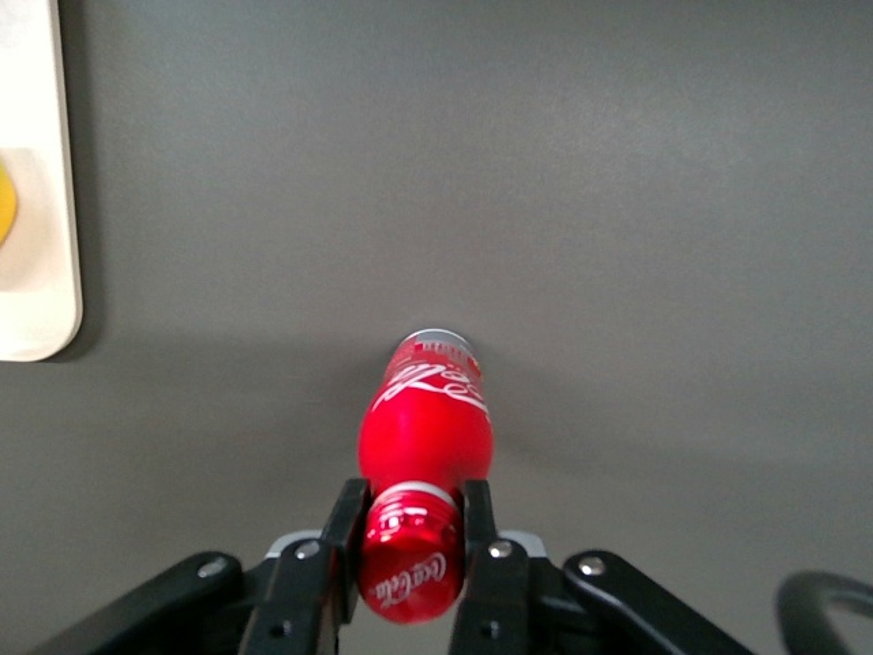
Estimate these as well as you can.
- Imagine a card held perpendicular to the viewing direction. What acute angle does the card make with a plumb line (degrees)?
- 81°
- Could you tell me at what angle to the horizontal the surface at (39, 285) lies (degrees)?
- 1°
